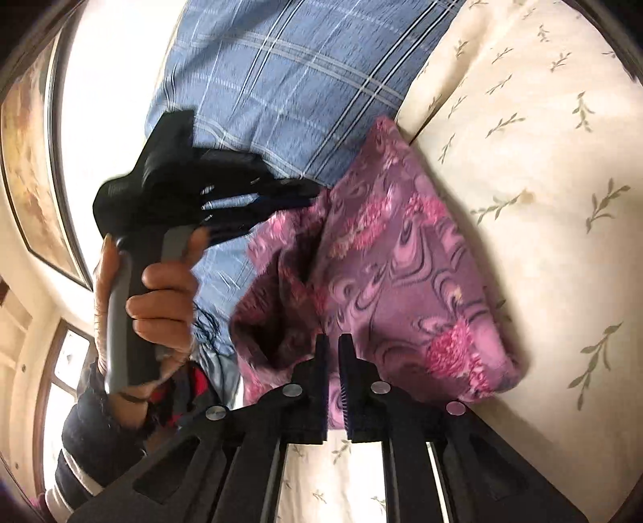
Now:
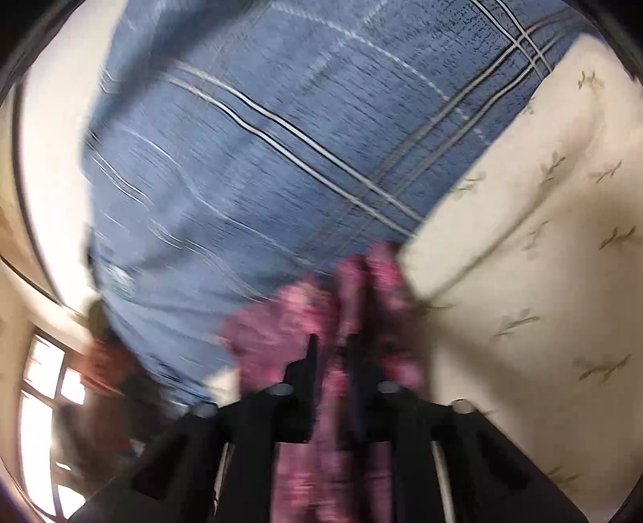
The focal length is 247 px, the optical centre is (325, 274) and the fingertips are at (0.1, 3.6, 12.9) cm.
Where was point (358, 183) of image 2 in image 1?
[362, 78]
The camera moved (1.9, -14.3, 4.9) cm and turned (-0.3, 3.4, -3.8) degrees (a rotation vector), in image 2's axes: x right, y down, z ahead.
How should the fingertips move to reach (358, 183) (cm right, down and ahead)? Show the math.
In image 1: (362, 78)
Lens distortion: too large to triangulate
Estimated depth ≈ 14.5 cm
Right of the camera ≈ 2.1 cm
Down from the camera ≈ -5.7 cm
Offset = (right, down, depth) − fingertips = (2.1, -5.7, 14.5) − (0.1, 3.6, 12.9) = (2.0, -9.3, 1.6) cm
Would closing now pinch that exact spot? no
